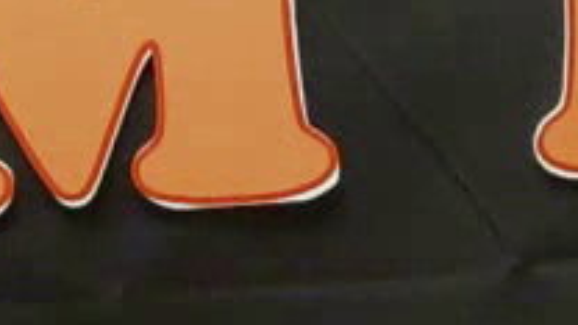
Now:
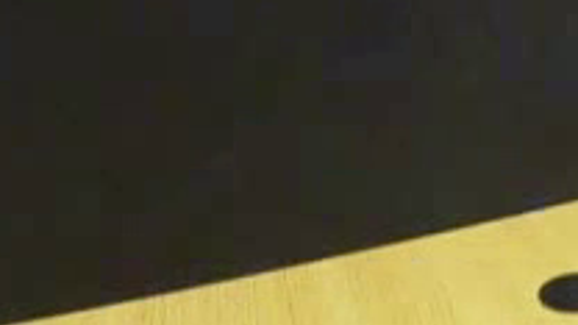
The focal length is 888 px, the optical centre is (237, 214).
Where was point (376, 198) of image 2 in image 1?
out of view
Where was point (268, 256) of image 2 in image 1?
out of view
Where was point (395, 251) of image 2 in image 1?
out of view
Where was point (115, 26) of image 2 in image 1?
out of view
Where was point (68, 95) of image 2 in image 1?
out of view
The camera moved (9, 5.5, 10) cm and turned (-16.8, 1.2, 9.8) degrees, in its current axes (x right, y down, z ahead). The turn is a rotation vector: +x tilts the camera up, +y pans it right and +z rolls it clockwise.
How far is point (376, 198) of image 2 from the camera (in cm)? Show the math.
Same point in image 1: out of view, so can't triangulate
Estimated depth ≈ 64.0 cm
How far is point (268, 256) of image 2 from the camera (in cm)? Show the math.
Same point in image 1: out of view, so can't triangulate
Estimated depth ≈ 65.6 cm
